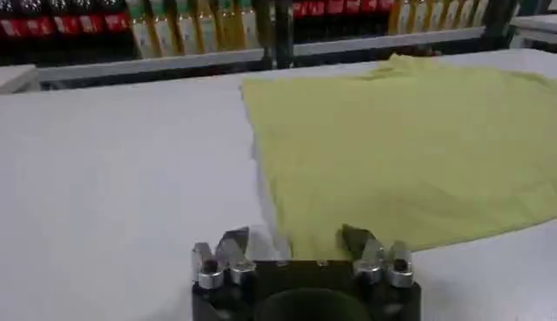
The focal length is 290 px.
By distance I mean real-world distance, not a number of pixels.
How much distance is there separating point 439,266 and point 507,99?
1.284 ft

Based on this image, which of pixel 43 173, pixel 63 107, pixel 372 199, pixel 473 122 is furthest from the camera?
pixel 63 107

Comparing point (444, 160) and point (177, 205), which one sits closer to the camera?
point (177, 205)

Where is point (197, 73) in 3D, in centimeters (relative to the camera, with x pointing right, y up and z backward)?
(-33.5, 37.2, -118.1)

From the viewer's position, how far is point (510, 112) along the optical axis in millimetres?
411

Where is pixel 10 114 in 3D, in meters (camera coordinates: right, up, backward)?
(-0.421, 0.077, -0.447)

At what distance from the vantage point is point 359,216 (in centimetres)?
24.6

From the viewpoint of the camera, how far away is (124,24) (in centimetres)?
92.8

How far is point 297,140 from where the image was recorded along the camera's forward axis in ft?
1.18

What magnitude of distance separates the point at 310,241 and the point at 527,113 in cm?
40.0

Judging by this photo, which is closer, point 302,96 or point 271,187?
point 271,187

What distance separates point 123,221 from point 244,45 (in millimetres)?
936

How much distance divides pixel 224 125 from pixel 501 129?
1.203ft

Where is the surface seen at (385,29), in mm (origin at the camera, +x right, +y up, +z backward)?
(440, 556, -1178)

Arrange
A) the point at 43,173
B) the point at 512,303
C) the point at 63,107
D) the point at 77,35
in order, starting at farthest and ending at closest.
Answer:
the point at 77,35
the point at 63,107
the point at 43,173
the point at 512,303

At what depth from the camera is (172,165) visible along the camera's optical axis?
0.32 meters

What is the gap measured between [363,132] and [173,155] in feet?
0.78

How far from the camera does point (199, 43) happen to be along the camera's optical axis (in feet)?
3.34

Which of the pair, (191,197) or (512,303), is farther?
(191,197)

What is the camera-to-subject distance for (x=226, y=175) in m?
0.30

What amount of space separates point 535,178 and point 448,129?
112 mm

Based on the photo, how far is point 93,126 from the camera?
1.340 ft

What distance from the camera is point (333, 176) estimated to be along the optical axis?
29.3 centimetres
